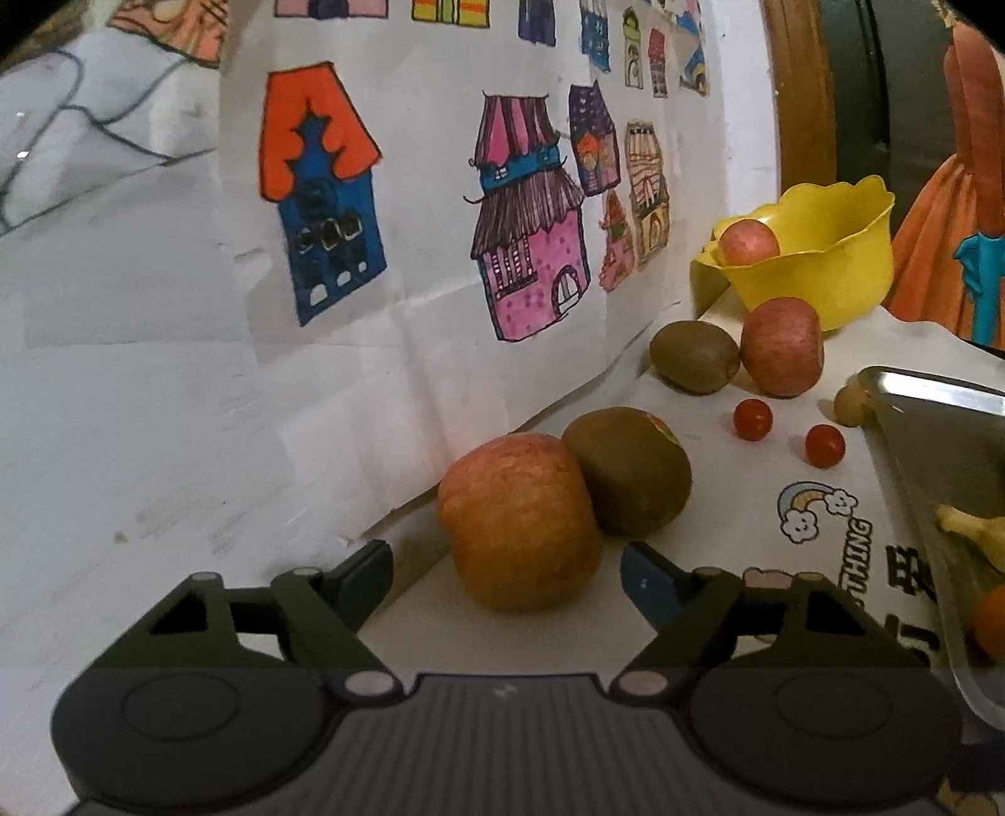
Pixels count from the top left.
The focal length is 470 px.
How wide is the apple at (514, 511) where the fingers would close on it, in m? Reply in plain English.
From the image, the width of the apple at (514, 511) is estimated at 0.050 m.
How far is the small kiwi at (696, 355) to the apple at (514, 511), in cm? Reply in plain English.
The distance of the small kiwi at (696, 355) from the apple at (514, 511) is about 20.0 cm.
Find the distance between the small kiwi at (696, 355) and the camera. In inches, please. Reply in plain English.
The small kiwi at (696, 355) is at a depth of 11.3 in.
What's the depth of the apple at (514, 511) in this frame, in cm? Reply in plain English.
From where the picture was taken, the apple at (514, 511) is about 15.0 cm away.
